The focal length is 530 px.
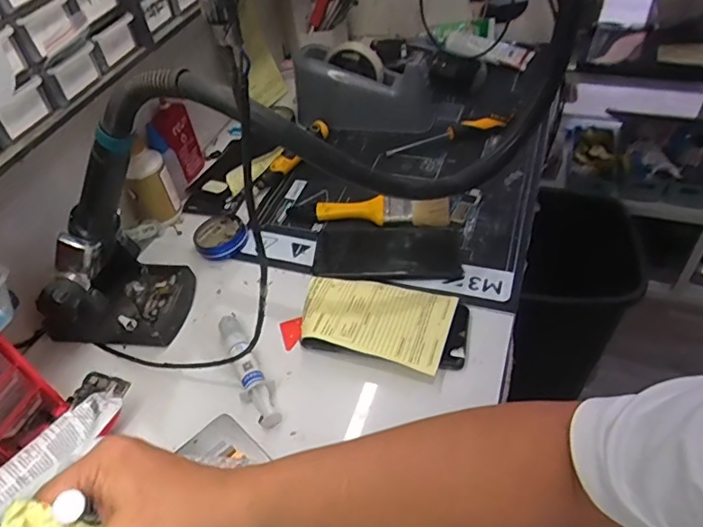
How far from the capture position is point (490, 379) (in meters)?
0.497

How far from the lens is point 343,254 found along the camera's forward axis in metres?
0.602

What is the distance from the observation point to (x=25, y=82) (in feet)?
1.306

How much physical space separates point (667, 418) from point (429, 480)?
0.496ft

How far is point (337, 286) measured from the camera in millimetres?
553

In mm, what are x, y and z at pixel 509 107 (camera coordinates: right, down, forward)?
(249, -247, 839)

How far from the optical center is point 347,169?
1.244ft

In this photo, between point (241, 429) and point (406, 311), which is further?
point (406, 311)

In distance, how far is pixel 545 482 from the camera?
367 mm

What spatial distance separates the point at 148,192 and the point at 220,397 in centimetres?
28.9

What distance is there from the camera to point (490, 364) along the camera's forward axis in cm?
50.2

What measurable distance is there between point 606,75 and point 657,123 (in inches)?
16.47

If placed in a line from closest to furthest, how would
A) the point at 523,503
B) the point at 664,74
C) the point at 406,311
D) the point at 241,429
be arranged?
the point at 523,503 < the point at 241,429 < the point at 406,311 < the point at 664,74

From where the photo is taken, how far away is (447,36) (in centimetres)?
97.1

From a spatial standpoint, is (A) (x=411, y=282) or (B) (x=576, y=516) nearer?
(B) (x=576, y=516)

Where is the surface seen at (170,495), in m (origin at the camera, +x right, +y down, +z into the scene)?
(-0.104, 0.134, 0.306)

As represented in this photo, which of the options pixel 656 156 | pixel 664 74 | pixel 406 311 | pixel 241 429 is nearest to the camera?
pixel 241 429

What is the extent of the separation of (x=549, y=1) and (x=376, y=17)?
351 millimetres

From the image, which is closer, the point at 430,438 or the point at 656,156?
the point at 430,438

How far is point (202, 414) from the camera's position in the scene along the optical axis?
50.3 cm

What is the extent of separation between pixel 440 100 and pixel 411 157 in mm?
167

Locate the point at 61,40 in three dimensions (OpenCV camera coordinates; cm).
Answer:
(-22.5, -17.4, 41.2)
